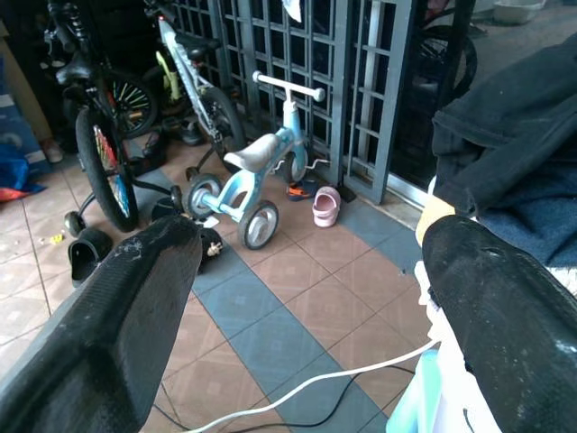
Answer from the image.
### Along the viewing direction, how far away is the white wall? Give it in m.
There isn't a white wall in this view.

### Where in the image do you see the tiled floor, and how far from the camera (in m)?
<297, 307>, 1.096 m

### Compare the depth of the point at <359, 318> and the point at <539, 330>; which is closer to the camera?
The point at <539, 330>.

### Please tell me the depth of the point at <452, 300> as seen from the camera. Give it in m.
0.088 m.

